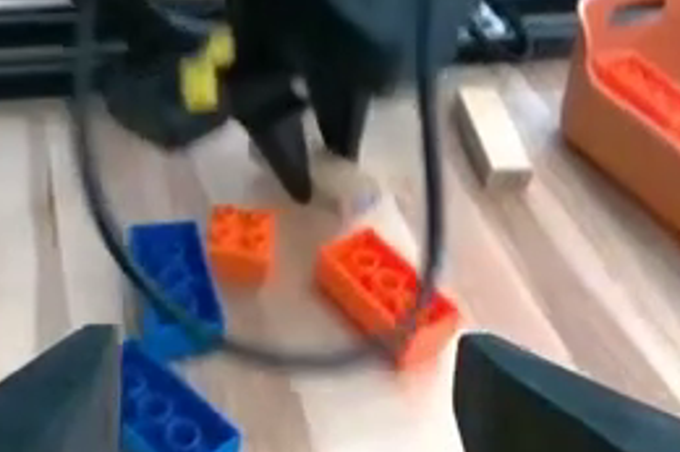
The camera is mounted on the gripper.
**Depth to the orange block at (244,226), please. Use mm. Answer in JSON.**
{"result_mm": 411}

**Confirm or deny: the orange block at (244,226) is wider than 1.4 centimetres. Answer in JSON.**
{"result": true}

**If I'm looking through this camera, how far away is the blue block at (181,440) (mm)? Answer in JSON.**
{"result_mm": 327}

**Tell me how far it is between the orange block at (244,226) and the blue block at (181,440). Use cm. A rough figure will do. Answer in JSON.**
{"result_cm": 12}

